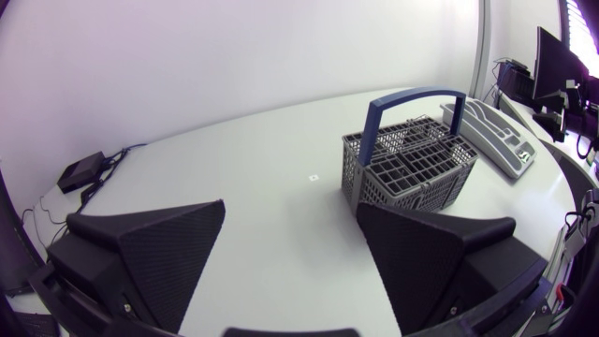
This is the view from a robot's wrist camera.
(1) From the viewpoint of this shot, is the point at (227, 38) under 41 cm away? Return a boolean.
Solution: False
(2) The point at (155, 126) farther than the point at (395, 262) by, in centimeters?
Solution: 56.9 cm
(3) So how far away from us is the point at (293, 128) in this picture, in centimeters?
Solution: 61.2 cm
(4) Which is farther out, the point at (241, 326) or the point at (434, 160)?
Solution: The point at (434, 160)
